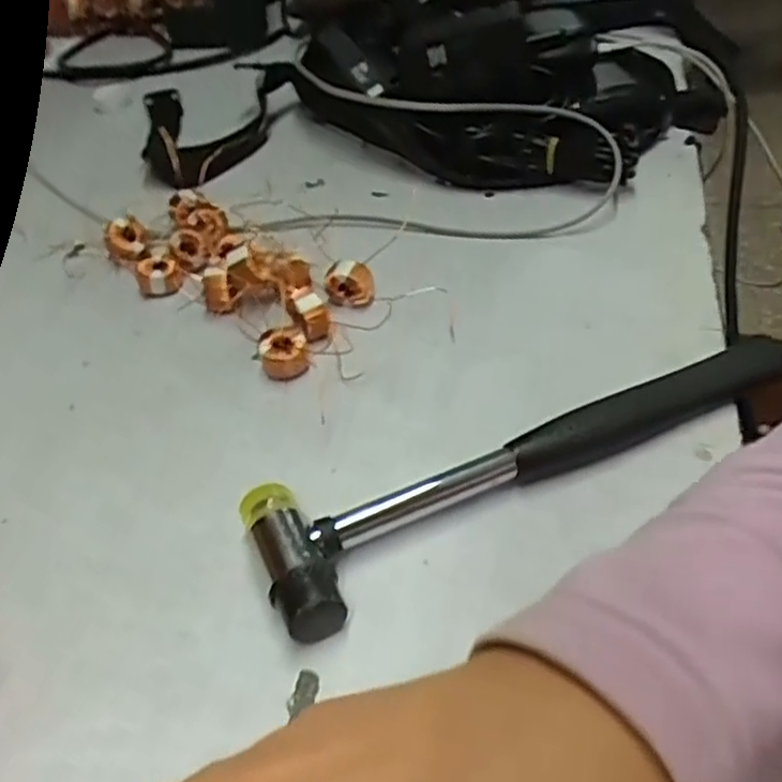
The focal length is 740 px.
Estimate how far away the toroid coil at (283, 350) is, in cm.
36.0
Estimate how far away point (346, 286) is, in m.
0.39
